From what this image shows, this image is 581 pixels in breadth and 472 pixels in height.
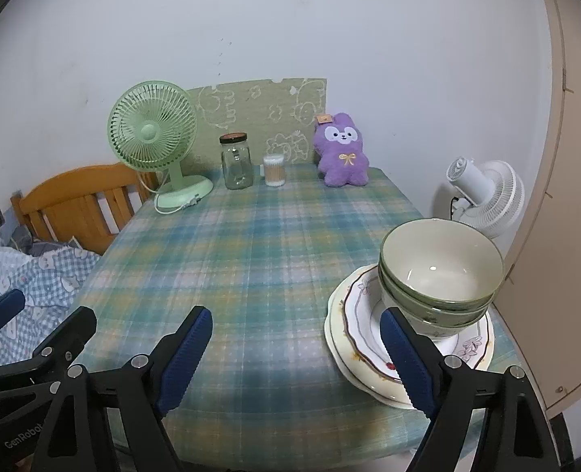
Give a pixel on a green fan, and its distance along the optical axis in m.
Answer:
(155,144), 0.453 m

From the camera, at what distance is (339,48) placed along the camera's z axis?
1.805 ft

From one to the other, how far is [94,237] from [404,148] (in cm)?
124.2

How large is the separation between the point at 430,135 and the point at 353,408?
0.824m

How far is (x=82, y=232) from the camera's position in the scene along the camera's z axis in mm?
793

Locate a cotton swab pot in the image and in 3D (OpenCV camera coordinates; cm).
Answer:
(274,170), at (-4.1, -16.6, 62.0)

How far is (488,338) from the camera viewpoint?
0.192m

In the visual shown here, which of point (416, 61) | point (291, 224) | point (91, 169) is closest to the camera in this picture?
point (291, 224)

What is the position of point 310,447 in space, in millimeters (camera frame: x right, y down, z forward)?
(18, 199, 173)

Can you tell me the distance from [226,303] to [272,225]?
7.91 inches

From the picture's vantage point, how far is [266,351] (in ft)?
0.882

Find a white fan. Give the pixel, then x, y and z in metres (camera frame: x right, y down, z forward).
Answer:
[483, 196], at (0.600, -0.127, 0.599)

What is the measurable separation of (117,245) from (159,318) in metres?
0.267

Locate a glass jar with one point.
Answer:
(236, 162)

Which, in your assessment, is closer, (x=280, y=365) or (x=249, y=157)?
(x=280, y=365)

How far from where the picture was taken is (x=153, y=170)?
20.28 inches

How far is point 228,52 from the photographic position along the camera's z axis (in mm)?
544

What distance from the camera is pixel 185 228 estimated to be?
1.629ft

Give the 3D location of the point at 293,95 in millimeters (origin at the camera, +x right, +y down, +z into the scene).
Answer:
(7, -399, 632)

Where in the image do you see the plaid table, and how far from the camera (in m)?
(256, 257), 0.412 m

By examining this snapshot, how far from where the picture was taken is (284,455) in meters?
0.166

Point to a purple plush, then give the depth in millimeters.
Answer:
[341, 152], 604 millimeters

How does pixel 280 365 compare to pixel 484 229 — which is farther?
pixel 484 229
